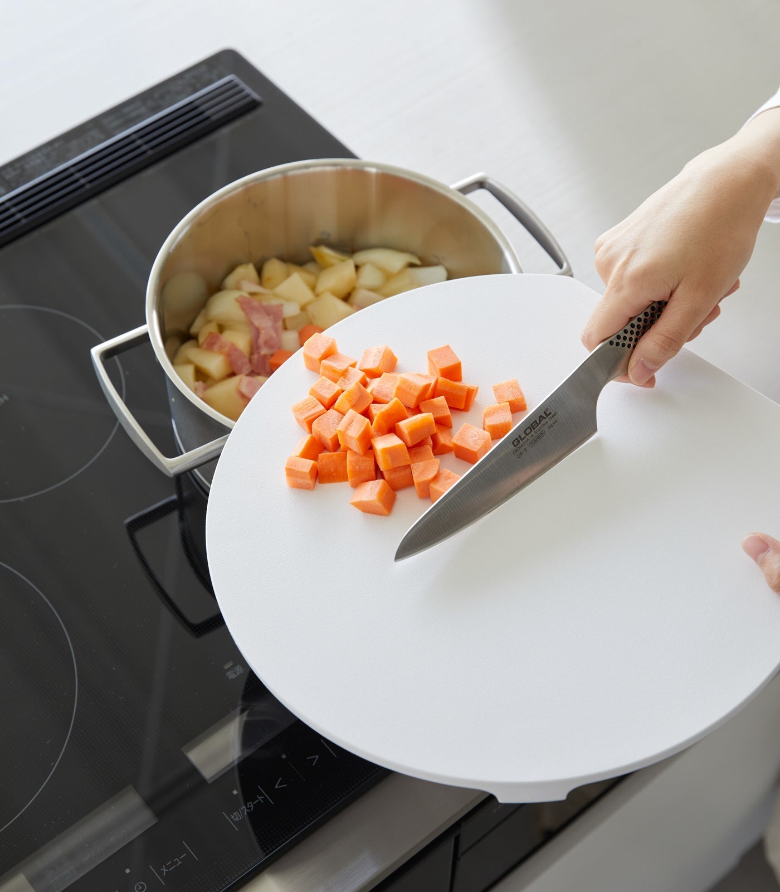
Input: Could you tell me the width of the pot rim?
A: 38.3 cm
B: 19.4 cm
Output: B
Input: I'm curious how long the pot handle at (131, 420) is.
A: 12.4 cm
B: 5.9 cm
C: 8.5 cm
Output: C
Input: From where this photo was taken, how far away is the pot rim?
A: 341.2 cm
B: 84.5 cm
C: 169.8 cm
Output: B
